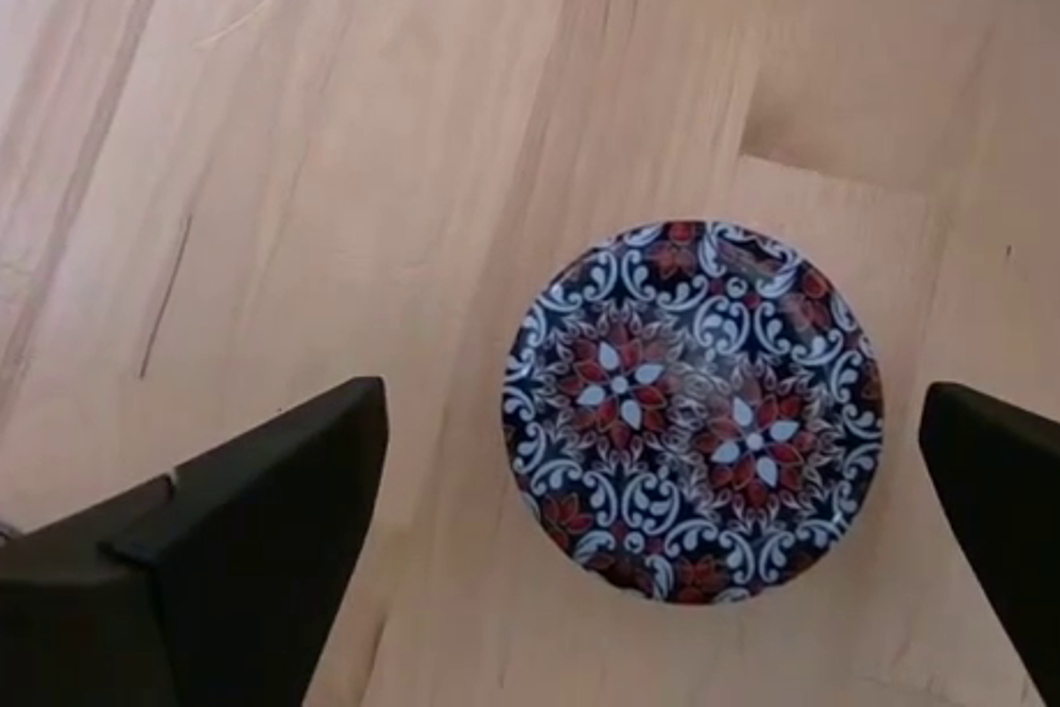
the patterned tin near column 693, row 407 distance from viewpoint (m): 0.119
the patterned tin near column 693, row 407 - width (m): 0.060
